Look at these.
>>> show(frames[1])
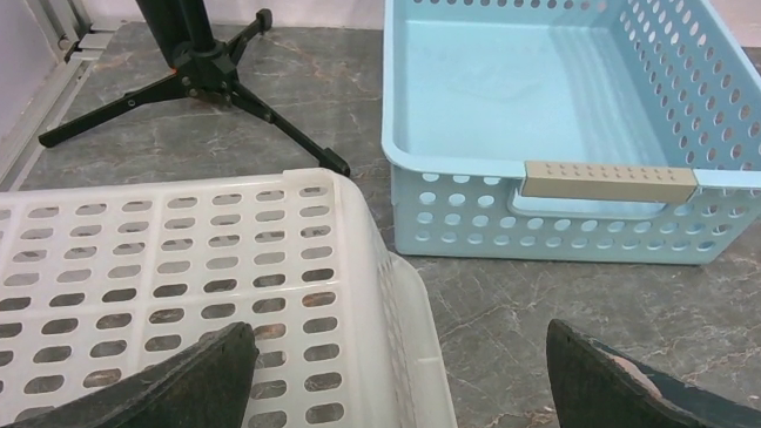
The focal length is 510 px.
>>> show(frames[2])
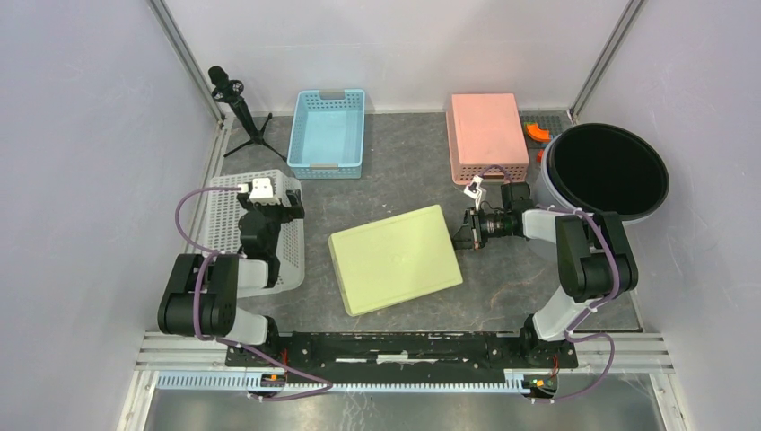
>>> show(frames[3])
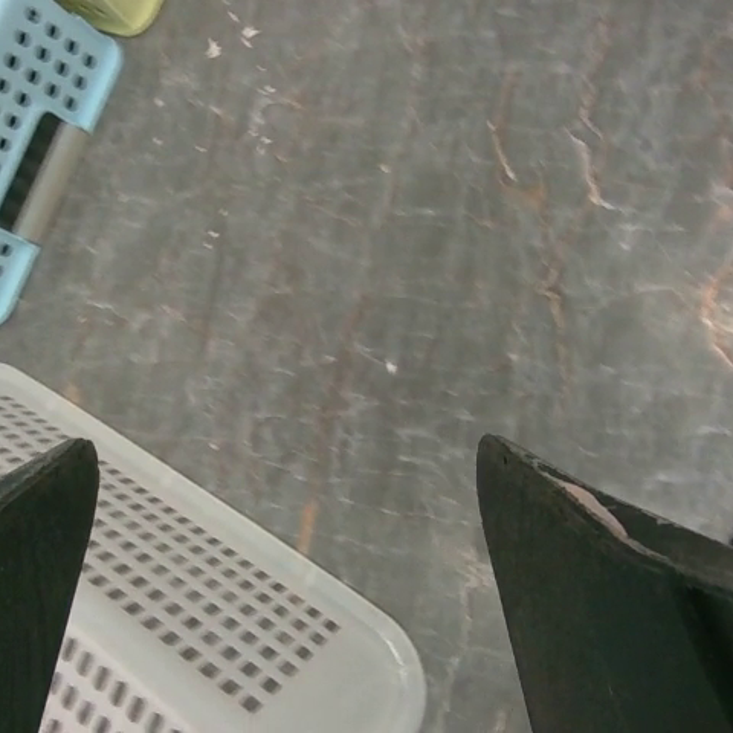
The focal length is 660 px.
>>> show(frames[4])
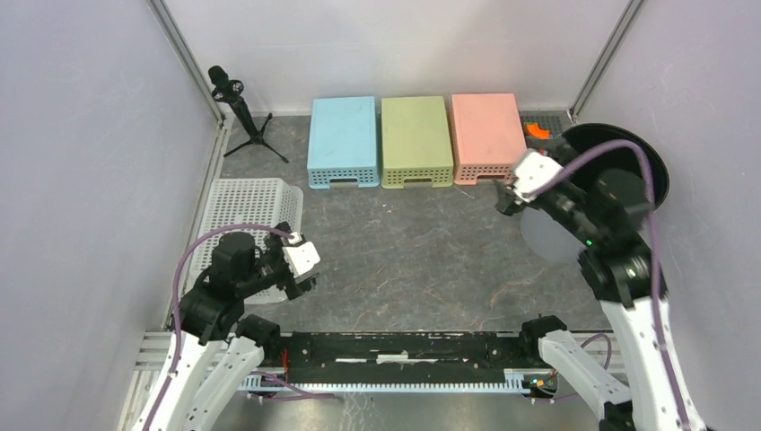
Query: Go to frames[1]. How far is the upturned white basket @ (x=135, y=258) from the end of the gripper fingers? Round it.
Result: I estimate 0.09 m.
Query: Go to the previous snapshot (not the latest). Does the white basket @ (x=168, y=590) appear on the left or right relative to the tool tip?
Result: Left!
